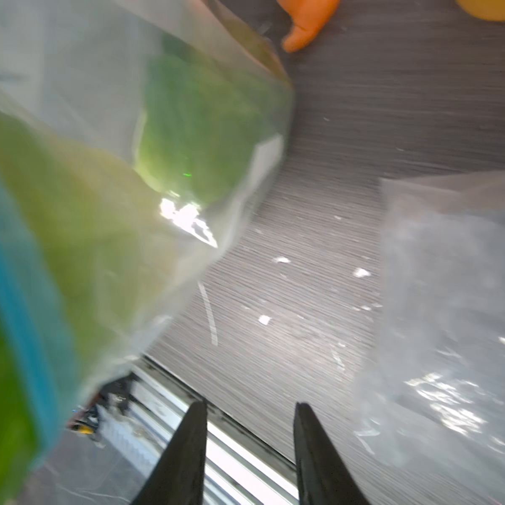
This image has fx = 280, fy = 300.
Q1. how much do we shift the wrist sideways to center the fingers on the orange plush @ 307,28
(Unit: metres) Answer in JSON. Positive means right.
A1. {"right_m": 0.040}

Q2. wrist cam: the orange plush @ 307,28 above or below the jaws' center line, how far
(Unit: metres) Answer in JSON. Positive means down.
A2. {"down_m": -0.141}

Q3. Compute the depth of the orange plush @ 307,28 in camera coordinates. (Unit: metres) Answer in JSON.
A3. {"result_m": 0.240}

